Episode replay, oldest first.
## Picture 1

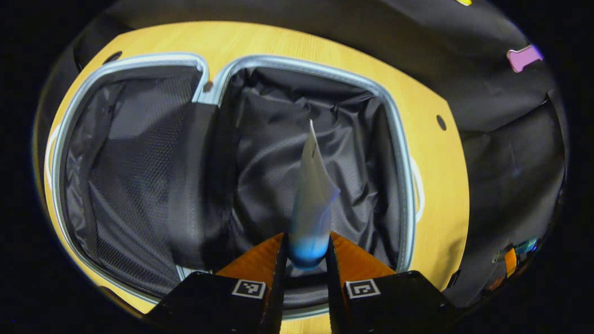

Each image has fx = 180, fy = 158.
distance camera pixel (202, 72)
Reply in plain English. The distance from the camera to pixel (202, 72) is 159 mm.
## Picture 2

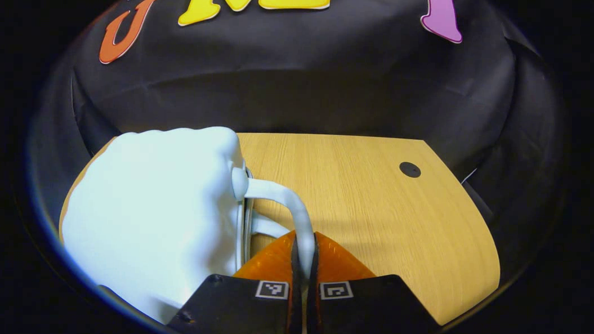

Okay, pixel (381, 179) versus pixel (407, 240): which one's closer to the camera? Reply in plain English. Of the two, pixel (381, 179) and pixel (407, 240), the one nearest the camera is pixel (407, 240).
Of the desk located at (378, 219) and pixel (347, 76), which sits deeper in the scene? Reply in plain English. Comparing the desk located at (378, 219) with pixel (347, 76), the object at greater depth is pixel (347, 76).
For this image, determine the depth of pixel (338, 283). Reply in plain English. From the viewpoint of this photo, pixel (338, 283) is 67 mm away.
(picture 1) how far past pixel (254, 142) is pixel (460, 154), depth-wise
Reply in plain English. With pixel (254, 142) set to zero depth, pixel (460, 154) sits at 184 mm.
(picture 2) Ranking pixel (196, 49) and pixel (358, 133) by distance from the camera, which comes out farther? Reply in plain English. Comparing pixel (358, 133) and pixel (196, 49), the more distant object is pixel (358, 133).
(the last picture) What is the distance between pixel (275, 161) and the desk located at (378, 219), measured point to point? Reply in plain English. The segment joining pixel (275, 161) and the desk located at (378, 219) has a length of 223 mm.
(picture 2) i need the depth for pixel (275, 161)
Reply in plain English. Judging by eye, pixel (275, 161) is 350 mm from the camera.
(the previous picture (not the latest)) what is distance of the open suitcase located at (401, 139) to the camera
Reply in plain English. The open suitcase located at (401, 139) lies at roughly 178 mm from the camera.
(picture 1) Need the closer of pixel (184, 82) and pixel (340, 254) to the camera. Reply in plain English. Comparing pixel (184, 82) with pixel (340, 254), the nearer to the camera is pixel (340, 254).
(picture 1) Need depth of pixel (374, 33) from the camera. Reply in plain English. The distance between the lens and pixel (374, 33) is 252 mm.
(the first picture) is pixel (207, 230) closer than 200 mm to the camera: Yes
